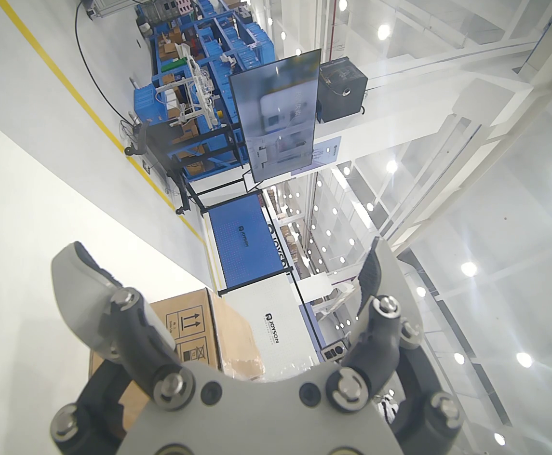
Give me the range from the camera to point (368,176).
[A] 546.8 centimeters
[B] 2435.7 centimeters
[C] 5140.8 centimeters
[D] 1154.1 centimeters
A
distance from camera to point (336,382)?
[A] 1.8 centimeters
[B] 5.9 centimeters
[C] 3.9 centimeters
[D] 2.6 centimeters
B
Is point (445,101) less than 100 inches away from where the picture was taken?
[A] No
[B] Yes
A
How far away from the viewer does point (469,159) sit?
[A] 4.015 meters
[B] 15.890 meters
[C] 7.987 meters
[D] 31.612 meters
A
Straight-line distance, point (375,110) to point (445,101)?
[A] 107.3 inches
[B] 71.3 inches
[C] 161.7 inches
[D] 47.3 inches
D
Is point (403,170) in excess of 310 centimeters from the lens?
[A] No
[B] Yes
B
